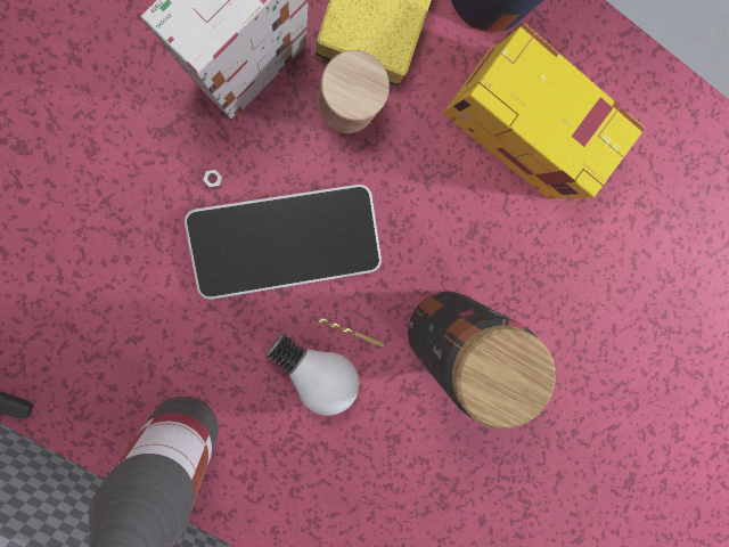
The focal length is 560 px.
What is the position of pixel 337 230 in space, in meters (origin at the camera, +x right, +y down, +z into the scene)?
(-0.023, -0.036, 0.477)

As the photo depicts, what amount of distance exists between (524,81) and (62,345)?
1.394 ft

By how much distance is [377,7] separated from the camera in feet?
1.413

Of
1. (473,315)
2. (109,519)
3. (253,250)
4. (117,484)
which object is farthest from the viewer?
(253,250)

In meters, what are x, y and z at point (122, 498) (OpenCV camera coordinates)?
(-0.142, 0.132, 0.329)

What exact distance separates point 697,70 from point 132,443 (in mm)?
1504

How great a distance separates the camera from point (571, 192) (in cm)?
44.8

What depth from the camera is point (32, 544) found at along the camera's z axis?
0.588 m

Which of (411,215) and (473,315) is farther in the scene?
(411,215)

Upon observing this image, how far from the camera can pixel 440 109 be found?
48.4 centimetres

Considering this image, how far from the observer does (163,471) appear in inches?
14.01

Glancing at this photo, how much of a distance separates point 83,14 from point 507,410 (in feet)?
1.431

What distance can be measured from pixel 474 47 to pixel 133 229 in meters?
0.327

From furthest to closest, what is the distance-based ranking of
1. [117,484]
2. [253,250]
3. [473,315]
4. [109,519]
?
1. [253,250]
2. [473,315]
3. [117,484]
4. [109,519]

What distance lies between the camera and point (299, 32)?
411 mm

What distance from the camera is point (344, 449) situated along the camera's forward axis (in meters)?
0.508

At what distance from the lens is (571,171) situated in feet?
1.381

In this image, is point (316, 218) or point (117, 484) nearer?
point (117, 484)

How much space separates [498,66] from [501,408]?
241 mm

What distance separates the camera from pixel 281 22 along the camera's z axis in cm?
35.6

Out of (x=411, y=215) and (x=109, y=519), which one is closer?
(x=109, y=519)

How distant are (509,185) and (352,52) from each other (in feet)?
0.614

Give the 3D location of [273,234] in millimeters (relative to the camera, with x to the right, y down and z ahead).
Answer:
(-76, -33, 471)
